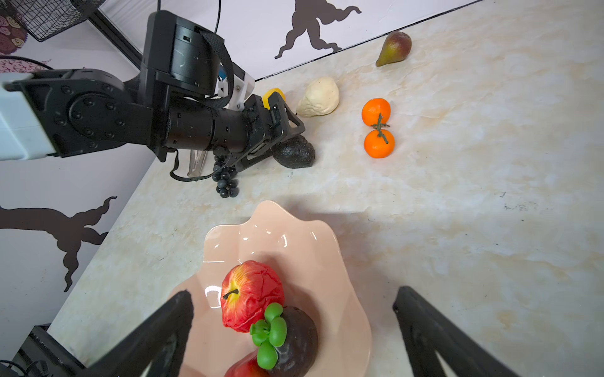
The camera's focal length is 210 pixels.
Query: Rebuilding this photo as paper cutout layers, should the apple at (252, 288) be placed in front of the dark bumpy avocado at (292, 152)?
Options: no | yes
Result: yes
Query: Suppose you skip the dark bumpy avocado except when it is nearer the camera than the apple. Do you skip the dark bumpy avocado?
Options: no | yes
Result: yes
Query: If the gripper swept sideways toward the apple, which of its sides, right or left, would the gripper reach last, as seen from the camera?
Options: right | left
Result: left
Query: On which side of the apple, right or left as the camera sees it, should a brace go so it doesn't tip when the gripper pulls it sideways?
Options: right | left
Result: right
